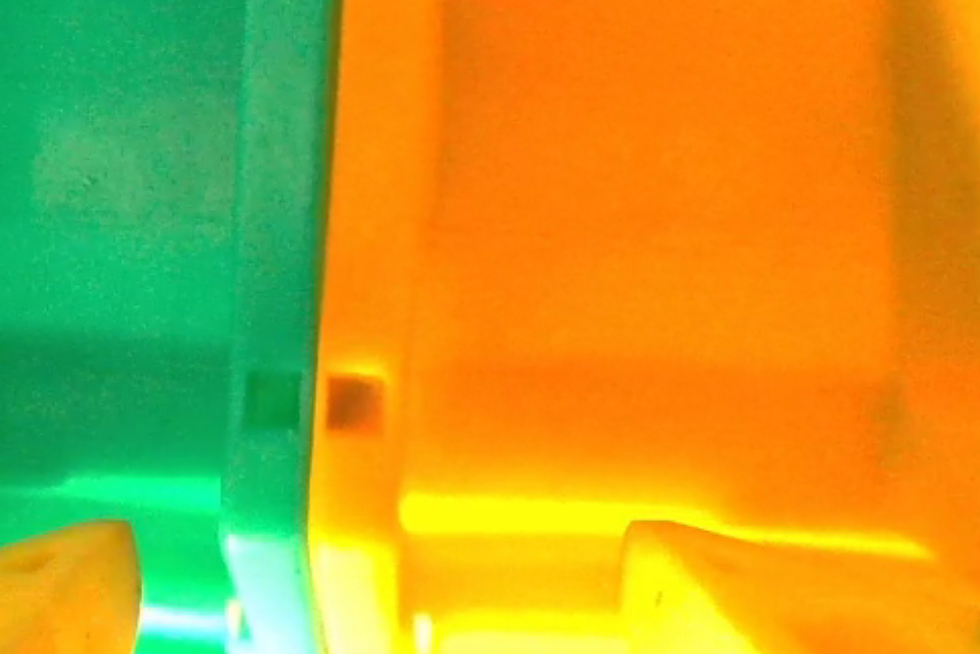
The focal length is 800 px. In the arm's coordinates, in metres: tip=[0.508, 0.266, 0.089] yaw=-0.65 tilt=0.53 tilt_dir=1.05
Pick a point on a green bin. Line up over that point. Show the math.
Green bin: at (51, 169)
Where the gripper would land: (380, 560)
Gap right in the image ≈ -0.075 m
Gap up in the image ≈ 0.061 m
Image right, in the arm's axes = (cos(yaw), sin(yaw)) = (cos(-0.65), sin(-0.65)) = (0.796, -0.605)
Image up, in the arm's axes = (-sin(yaw), cos(yaw)) = (0.605, 0.796)
Move = gap right × image right + gap up × image up = -0.075 × (0.796, -0.605) + 0.061 × (0.605, 0.796) = (-0.023, 0.094) m
New position = tip + move = (0.508, 0.266) + (-0.023, 0.094) = (0.485, 0.360) m
Distance to move = √((-0.023)² + 0.094²) = 0.097 m
Lined up before the move (within 0.02 m)? 0.097 ≥ 0.02, so no
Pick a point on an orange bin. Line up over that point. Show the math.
Orange bin: at (659, 130)
Where the gripper would land: (380, 560)
Gap right in the image ≈ 0.053 m
Gap up in the image ≈ 0.067 m
Image right, in the arm's axes = (cos(yaw), sin(yaw)) = (cos(-0.65), sin(-0.65)) = (0.796, -0.605)
Image up, in the arm's axes = (-sin(yaw), cos(yaw)) = (0.605, 0.796)
Move = gap right × image right + gap up × image up = 0.053 × (0.796, -0.605) + 0.067 × (0.605, 0.796) = (0.083, 0.021) m
New position = tip + move = (0.508, 0.266) + (0.083, 0.021) = (0.591, 0.287) m
Distance to move = √(0.083² + 0.021²) = 0.086 m
Lined up before the move (within 0.02 m)? 0.086 ≥ 0.02, so no
